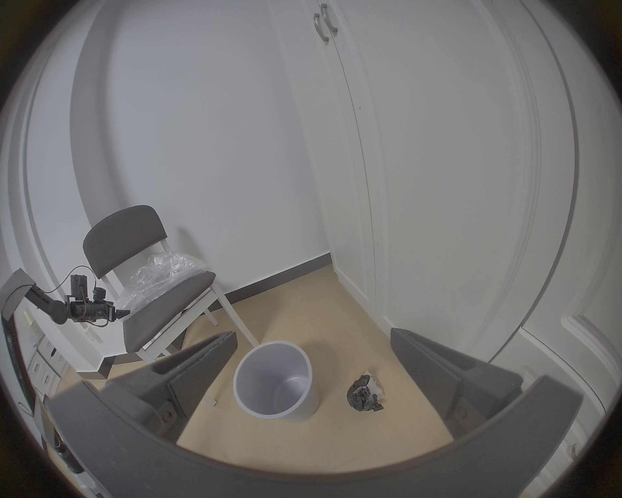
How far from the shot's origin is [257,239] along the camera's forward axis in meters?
0.96

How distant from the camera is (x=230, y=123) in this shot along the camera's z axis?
672mm

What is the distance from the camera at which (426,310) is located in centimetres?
34.5

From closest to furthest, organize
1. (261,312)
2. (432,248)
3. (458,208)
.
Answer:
(458,208), (432,248), (261,312)

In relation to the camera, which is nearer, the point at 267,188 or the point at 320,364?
the point at 320,364

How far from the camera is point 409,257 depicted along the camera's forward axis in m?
0.35

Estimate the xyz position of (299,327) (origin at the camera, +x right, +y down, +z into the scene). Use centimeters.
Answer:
(-5.3, 38.3, 78.6)

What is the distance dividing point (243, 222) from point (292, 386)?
0.83 m

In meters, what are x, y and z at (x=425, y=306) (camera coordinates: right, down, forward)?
(0.278, 0.136, 0.342)

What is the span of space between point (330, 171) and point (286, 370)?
73.4 centimetres

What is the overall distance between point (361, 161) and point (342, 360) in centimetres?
69.3

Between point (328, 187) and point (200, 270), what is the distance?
1.901ft

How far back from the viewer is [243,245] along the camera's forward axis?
94.7 centimetres

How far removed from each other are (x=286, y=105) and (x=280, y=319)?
116.2 centimetres

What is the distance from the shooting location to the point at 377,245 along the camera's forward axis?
46.2 cm

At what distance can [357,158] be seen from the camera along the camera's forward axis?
1.283ft

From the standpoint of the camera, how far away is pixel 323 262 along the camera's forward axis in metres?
1.18

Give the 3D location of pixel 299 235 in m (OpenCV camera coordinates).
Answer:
(-0.067, -0.092, 1.042)

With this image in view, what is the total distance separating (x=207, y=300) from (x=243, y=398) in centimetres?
34.0

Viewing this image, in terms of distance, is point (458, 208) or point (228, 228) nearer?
point (458, 208)

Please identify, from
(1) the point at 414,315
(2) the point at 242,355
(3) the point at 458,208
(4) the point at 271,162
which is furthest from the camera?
(4) the point at 271,162

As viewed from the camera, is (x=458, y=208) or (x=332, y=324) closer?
(x=458, y=208)

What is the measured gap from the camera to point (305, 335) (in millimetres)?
734
